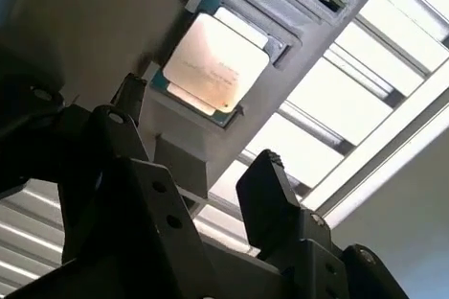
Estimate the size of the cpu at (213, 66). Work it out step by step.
Real size ≈ 4.3 cm
Edge pixels: (188, 105), (235, 34)
Size in pixels = √((235 - 188)² + (105 - 34)²) = 85 px
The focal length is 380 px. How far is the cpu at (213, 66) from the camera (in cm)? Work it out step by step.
Depth = focal length · real size / size in pixels = 380 · 4.3 / 85 = 19.2 cm
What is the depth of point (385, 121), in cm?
22.6
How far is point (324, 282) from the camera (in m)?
0.09
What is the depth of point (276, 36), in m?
0.18
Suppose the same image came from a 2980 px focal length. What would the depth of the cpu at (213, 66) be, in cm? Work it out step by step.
Depth = focal length · real size / size in pixels = 2980 · 4.3 / 85 = 150.8 cm
